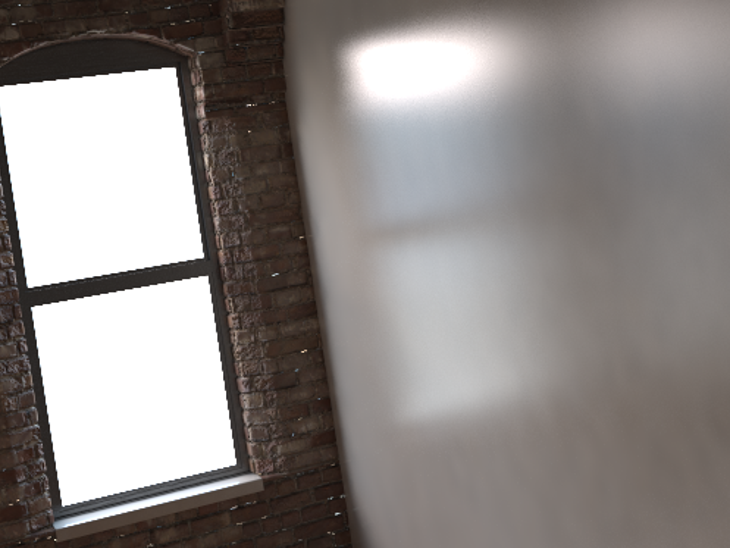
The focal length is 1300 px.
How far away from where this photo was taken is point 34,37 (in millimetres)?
5748

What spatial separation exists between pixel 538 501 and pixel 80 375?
8.34ft

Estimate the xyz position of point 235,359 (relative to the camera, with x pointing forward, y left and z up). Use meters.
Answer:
(6.31, 0.61, -0.40)

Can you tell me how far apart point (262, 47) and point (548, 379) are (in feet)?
8.45

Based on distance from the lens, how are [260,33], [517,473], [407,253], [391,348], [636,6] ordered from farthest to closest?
1. [260,33]
2. [391,348]
3. [407,253]
4. [517,473]
5. [636,6]

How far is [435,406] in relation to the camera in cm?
512

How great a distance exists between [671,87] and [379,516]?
3.20m

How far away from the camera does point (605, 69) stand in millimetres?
3539

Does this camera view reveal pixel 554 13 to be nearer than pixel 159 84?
Yes

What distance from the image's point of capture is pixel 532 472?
4418 mm

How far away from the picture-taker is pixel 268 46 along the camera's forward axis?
6.07 metres

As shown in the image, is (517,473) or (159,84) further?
(159,84)

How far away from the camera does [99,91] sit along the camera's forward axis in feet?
20.0

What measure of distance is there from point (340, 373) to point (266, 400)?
392 millimetres

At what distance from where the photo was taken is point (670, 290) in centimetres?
344

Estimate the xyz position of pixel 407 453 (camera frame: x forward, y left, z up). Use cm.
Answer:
(549, -18, -74)

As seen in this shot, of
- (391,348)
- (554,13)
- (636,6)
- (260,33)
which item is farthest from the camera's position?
(260,33)

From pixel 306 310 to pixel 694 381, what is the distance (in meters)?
3.09

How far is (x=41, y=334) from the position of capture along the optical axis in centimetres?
602

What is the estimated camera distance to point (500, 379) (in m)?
4.53

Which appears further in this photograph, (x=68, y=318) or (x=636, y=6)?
(x=68, y=318)

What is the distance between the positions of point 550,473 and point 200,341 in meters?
2.45

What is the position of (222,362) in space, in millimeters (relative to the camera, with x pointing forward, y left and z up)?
(6317, 679, -417)
